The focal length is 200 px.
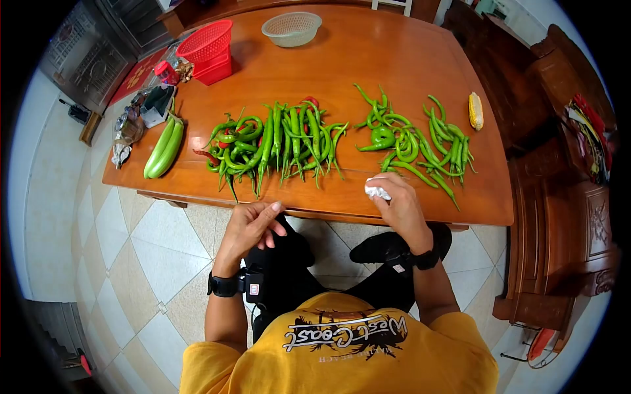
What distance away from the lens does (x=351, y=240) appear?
898 millimetres

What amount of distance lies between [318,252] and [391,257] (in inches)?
22.96

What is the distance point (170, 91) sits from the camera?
1.525 ft

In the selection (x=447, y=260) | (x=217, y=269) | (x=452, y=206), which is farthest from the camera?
(x=447, y=260)

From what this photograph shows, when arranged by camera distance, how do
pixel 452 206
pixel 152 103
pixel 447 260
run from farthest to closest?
pixel 447 260 → pixel 152 103 → pixel 452 206

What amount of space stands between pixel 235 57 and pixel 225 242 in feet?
1.962

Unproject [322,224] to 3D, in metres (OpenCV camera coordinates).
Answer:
(0.024, 0.121, 0.910)

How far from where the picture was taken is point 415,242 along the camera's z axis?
0.290 meters

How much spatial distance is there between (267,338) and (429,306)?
30.3 centimetres

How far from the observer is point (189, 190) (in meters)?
0.399

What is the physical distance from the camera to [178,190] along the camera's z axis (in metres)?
0.400

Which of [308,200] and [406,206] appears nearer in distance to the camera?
[406,206]

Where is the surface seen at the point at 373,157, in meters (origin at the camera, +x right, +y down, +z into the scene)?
(0.114, -0.080, 0.396)

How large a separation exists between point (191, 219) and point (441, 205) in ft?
3.629

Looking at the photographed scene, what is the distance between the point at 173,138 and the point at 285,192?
0.339 metres

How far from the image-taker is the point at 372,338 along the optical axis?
0.201 metres

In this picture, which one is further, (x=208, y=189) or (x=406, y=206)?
(x=208, y=189)

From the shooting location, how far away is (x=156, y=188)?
40.5 cm

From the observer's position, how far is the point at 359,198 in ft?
1.245

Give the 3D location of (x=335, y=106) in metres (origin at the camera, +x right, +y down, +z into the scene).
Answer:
(0.039, -0.205, 0.423)

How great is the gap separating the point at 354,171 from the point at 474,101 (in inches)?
17.27

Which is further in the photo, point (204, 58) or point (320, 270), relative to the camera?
point (320, 270)

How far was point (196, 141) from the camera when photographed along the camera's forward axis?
16.83 inches
